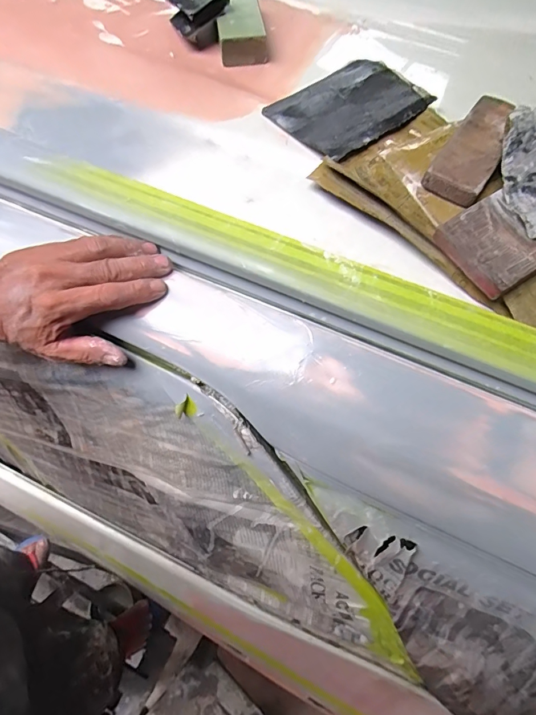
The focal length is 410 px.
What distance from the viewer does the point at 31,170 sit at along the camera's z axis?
38.3 cm

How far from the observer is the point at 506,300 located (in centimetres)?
33.8

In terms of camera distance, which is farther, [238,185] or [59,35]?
[59,35]

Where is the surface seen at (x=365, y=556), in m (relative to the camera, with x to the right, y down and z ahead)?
(0.092, 0.186, 0.384)

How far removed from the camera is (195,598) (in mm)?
724

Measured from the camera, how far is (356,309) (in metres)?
0.333

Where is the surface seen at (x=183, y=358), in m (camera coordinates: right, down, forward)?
(-0.075, 0.001, 0.363)

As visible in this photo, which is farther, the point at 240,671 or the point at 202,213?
the point at 240,671

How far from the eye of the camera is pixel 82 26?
477mm

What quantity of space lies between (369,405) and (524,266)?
0.541 ft

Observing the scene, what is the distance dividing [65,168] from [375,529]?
1.429ft

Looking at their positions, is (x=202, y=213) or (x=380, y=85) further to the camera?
(x=380, y=85)

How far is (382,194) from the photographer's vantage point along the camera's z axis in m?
0.377

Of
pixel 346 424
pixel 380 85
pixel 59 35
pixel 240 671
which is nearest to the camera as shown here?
pixel 346 424

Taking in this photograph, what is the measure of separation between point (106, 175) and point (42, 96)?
16.4 centimetres

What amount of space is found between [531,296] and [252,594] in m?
0.570

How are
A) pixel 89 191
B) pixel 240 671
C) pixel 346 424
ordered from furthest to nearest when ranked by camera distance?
pixel 240 671 → pixel 89 191 → pixel 346 424

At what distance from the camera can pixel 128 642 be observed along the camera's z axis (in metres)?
1.082

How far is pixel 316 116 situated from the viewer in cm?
40.6

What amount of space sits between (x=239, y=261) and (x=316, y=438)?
164 mm

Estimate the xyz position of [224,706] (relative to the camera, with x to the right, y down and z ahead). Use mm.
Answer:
(-141, 1147, 1345)

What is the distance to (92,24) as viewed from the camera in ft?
1.565

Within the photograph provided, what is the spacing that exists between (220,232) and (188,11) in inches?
10.63
